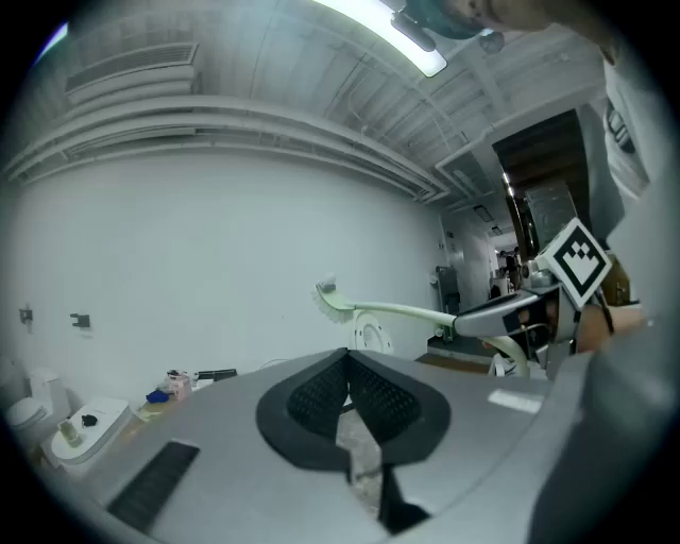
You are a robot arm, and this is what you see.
Looking at this photo, what's the depth of the brush at pixel 338,302?
Answer: 0.31 m.
How far into the scene is point 474,289, counting from the camera?
Answer: 3.45 m.
How far off is point 401,183 from whoever took this picture?
Answer: 2.14 m.
Is the separation between point 345,315 and the camera under 0.13 m?
Answer: No.
What's the camera depth reading for point 351,125?
Answer: 1.34 m.
How far back from the lens is point 217,209?
Answer: 1.07 m.
Please determine how far apart the brush at pixel 338,302 and point 474,289 are.
Answer: 4.65 m.
closest to cam between point 377,394 and point 323,273?
Answer: Point 377,394.
